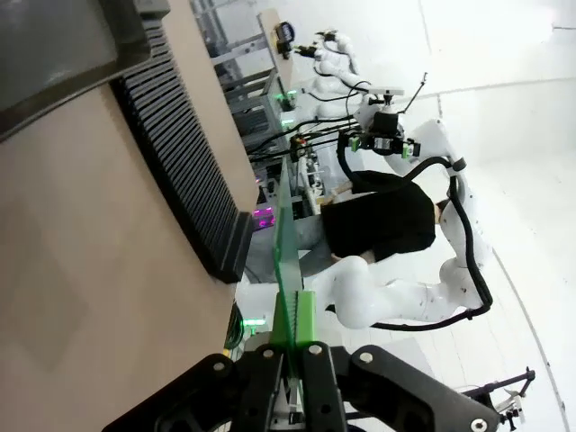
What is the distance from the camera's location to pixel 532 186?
3681 mm

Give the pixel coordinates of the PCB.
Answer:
(286, 244)

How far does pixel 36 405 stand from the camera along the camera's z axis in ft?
0.563

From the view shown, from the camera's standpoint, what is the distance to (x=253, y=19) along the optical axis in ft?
10.943

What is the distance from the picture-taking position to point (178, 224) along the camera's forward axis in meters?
0.474

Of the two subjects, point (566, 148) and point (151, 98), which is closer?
point (151, 98)

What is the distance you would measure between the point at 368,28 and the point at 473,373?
12.843 ft

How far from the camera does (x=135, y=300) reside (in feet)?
1.118

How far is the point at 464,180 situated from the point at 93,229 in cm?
80.6

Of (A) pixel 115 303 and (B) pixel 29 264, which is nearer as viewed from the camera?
(B) pixel 29 264

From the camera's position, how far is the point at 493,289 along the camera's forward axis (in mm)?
2833

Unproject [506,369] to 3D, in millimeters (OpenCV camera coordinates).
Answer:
(1912, 1301, 2186)

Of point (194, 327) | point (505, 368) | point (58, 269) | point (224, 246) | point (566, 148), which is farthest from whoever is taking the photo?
point (566, 148)

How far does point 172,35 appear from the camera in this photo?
51.9cm

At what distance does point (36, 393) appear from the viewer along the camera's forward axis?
0.177 m

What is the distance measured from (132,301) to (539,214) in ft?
14.775

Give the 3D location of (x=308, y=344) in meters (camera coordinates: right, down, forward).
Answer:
(0.007, 0.045, 0.112)

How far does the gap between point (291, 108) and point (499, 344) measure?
9.163 feet
